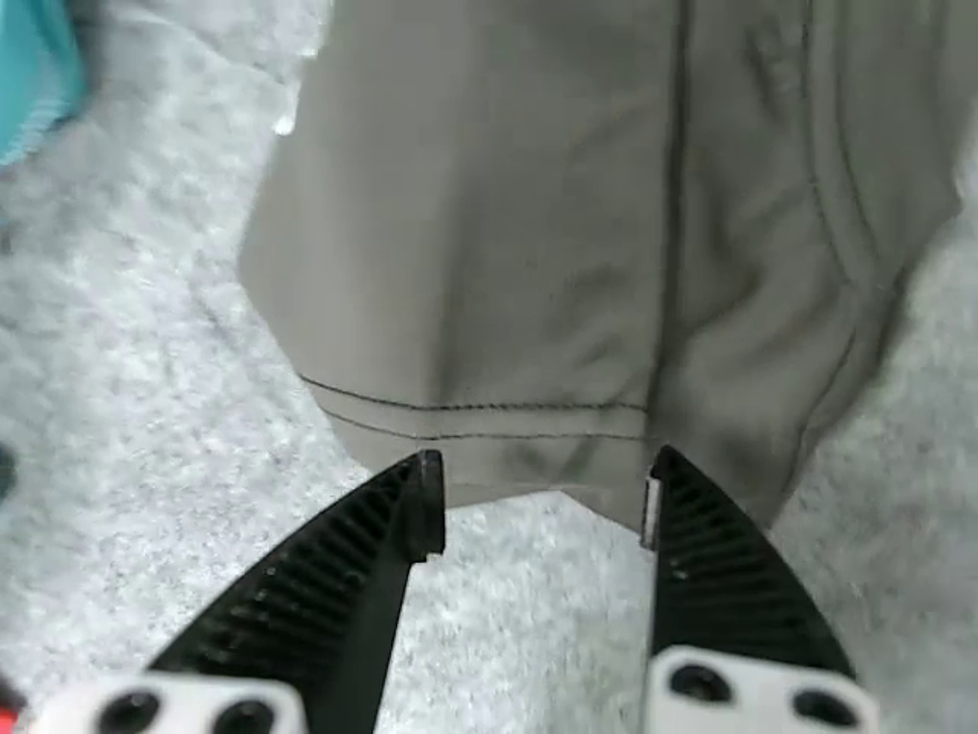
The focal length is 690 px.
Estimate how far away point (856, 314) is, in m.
0.166
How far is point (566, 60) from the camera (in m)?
0.144
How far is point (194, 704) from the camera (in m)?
0.071
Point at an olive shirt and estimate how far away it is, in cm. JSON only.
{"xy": [535, 228], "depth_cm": 14.7}
